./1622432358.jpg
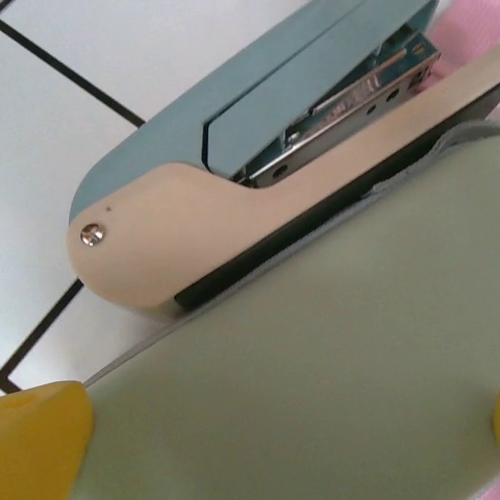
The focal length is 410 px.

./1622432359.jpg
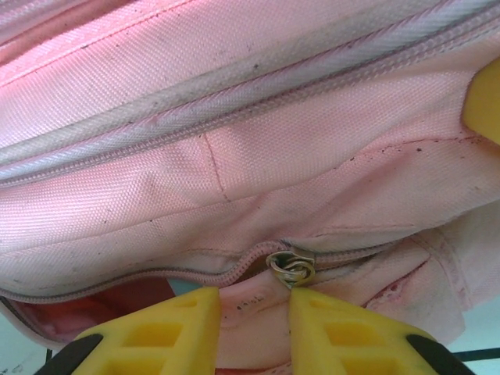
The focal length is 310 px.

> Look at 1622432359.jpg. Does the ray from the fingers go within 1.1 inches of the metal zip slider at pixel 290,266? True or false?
true
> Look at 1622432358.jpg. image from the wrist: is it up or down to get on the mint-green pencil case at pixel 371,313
up
